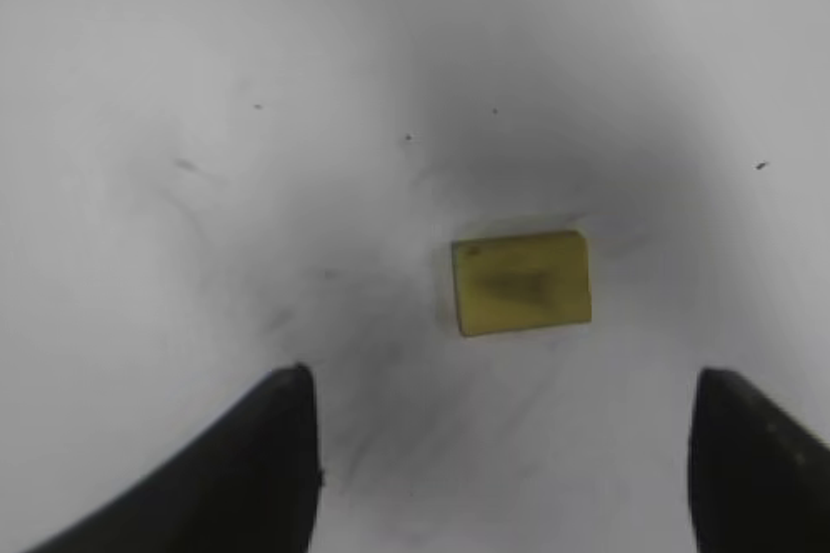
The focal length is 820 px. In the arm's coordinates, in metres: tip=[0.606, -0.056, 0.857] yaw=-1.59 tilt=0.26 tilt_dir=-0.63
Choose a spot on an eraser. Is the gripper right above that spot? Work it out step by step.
Eraser: at (522, 283)
Where the gripper would land: (449, 294)
Gap right in the picture ≈ 0.017 m
Gap up in the picture ≈ 0.002 m
Picture right, in the arm's axes = (cos(yaw), sin(yaw)) = (cos(-1.59), sin(-1.59)) = (-0.019, -1.000)
Picture up, in the arm's axes = (-sin(yaw), cos(yaw)) = (1.000, -0.019)
Move = gap right × picture right + gap up × picture up = 0.017 × (-0.019, -1.000) + 0.002 × (1.000, -0.019) = (0.002, -0.017) m
Target = tip + move = (0.606, -0.056) + (0.002, -0.017) = (0.608, -0.073) m
Distance to move = √(0.002² + (-0.017)²) = 0.017 m
Lined up (within 0.02 m)? 0.017 < 0.02, so yes
